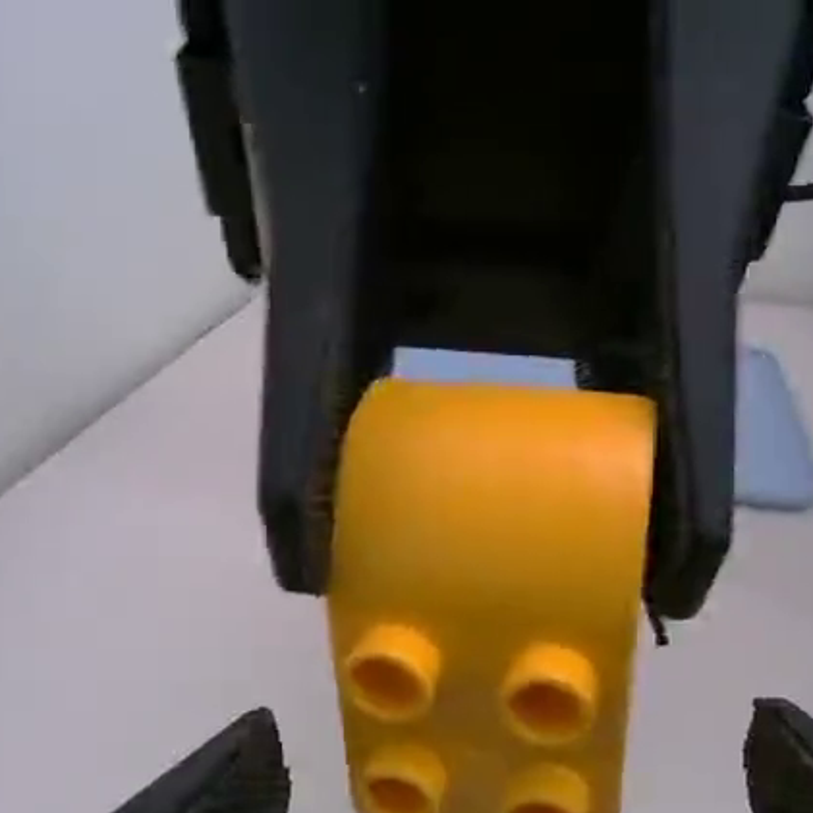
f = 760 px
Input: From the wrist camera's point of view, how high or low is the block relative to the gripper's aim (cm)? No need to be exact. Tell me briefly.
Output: Estimate: 3cm up.
